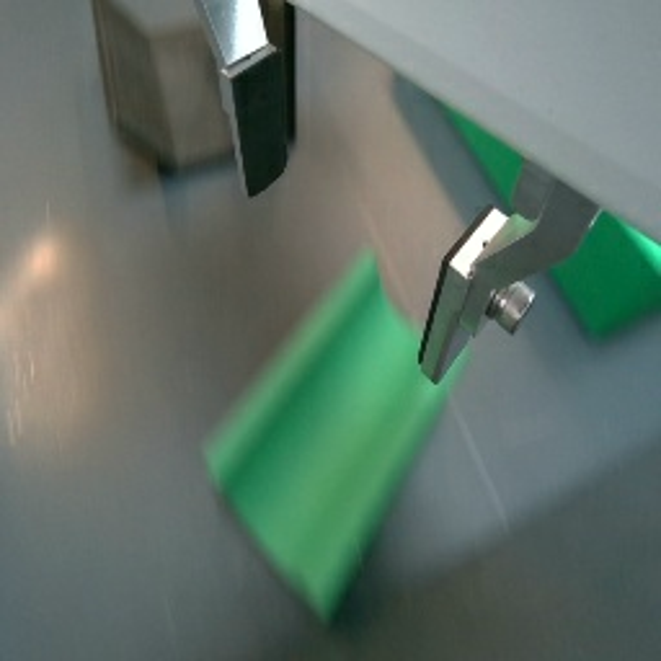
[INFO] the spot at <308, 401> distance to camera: 171 millimeters
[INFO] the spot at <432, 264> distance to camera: 234 millimeters
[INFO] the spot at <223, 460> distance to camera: 147 millimeters
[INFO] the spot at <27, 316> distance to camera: 206 millimeters
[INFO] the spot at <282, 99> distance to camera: 157 millimeters
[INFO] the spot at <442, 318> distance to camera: 127 millimeters
